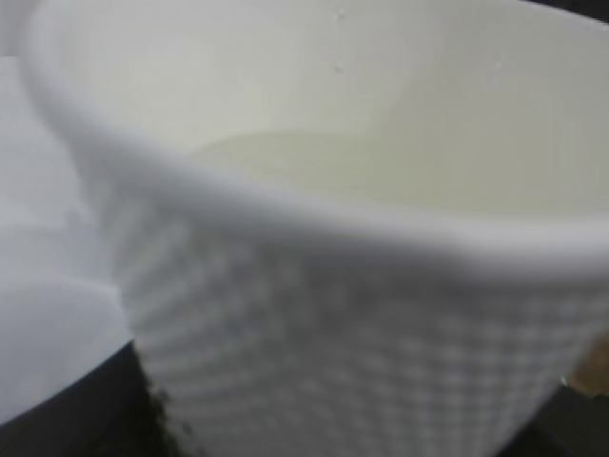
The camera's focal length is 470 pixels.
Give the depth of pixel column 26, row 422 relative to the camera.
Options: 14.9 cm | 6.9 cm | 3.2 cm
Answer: 6.9 cm
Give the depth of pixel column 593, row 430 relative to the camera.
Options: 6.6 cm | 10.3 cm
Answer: 6.6 cm
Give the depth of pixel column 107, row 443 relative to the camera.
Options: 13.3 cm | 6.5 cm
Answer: 6.5 cm
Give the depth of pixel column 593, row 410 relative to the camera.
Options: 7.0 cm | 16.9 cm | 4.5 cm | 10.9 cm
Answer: 7.0 cm
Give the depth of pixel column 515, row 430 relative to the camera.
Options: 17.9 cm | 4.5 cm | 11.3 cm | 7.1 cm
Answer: 7.1 cm
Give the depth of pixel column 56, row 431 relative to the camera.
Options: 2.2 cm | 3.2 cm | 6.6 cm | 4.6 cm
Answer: 6.6 cm
